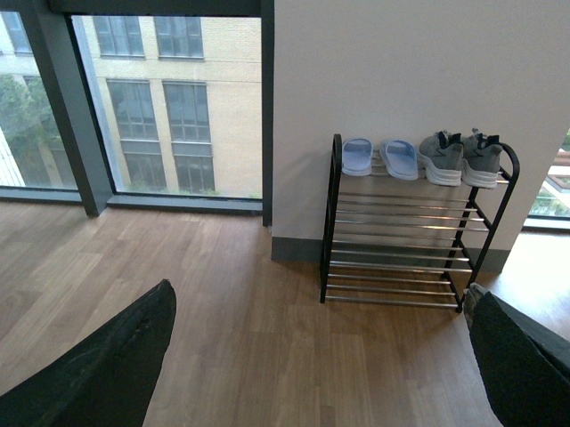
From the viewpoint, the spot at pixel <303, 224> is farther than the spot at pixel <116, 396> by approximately 124.4 centimeters.
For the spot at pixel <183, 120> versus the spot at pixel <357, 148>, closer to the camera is the spot at pixel <357, 148>.
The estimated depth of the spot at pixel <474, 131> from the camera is 102.0 centimeters.
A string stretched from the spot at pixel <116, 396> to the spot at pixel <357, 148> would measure 107.8 centimeters.
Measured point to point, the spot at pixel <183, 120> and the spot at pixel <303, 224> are 77.3 centimeters apart.
